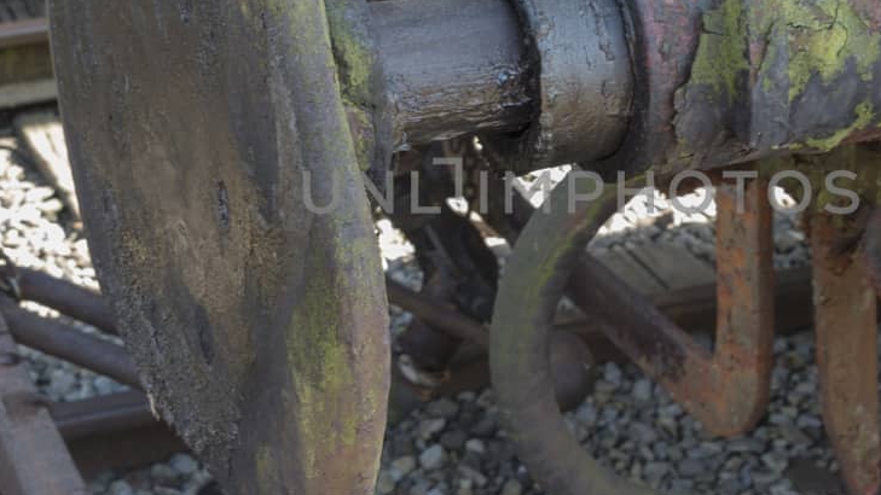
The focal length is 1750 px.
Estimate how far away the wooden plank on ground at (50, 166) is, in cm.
470.3
